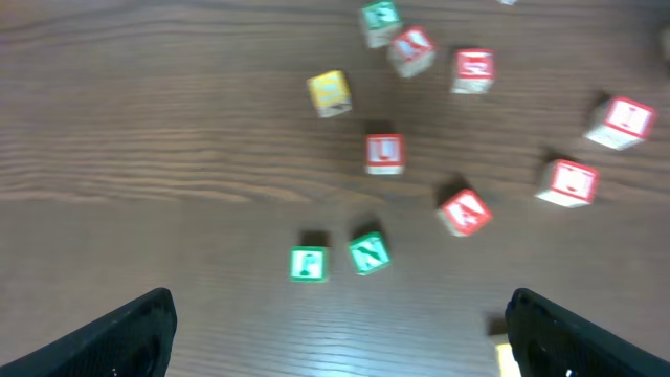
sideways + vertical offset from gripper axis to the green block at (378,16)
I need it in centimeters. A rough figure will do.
Move the gripper 4 centimeters right and 8 centimeters up.
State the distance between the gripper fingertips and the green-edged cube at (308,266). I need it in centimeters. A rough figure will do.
The green-edged cube at (308,266) is 20 centimeters away.
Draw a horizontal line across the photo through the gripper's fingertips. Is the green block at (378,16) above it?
Yes.
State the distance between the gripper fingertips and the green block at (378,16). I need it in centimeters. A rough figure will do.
The green block at (378,16) is 32 centimeters away.
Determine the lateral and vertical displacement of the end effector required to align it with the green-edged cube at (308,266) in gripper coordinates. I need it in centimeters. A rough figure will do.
Move 2 centimeters left and 12 centimeters down.
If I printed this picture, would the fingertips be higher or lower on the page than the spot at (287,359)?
In the picture, the fingertips appear higher than the spot at (287,359).
